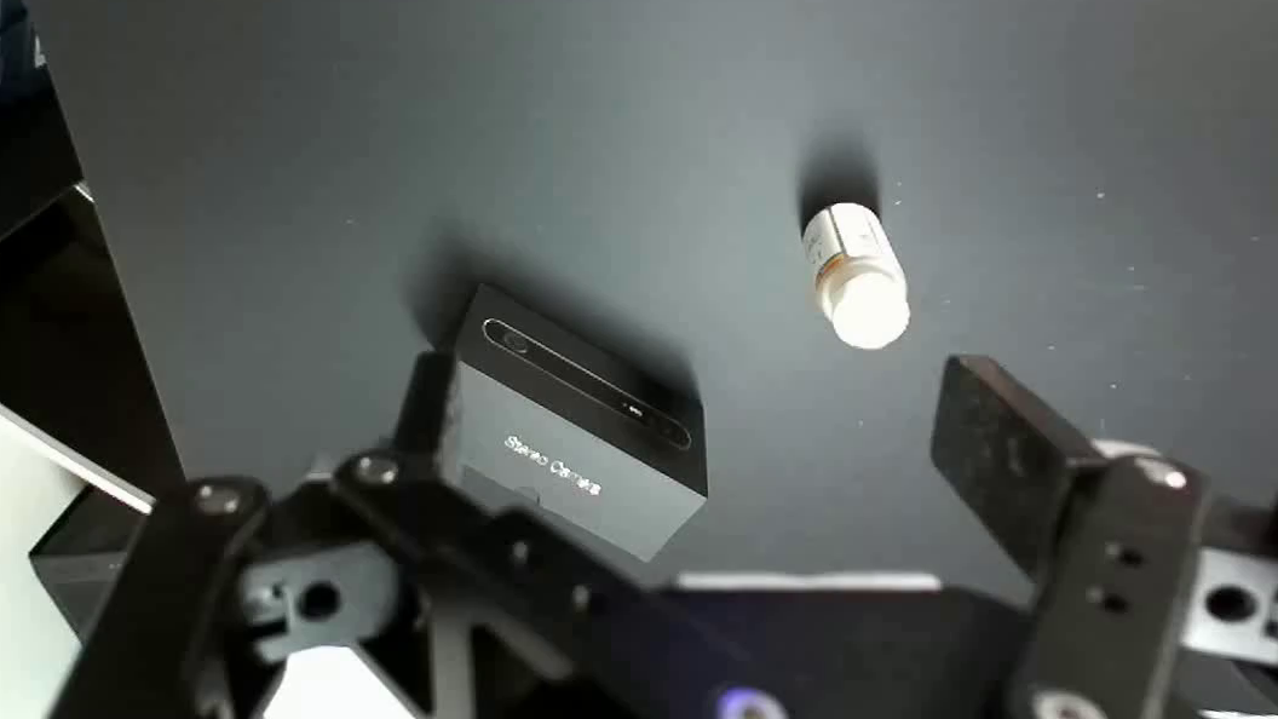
Question: I'm curious how wide the bottle at <852, 265> is. In inches, please.
Answer: 2.0 in

Question: What's the range from the camera to the black box at <582, 435>? In inches, please.
Answer: 23.4 in

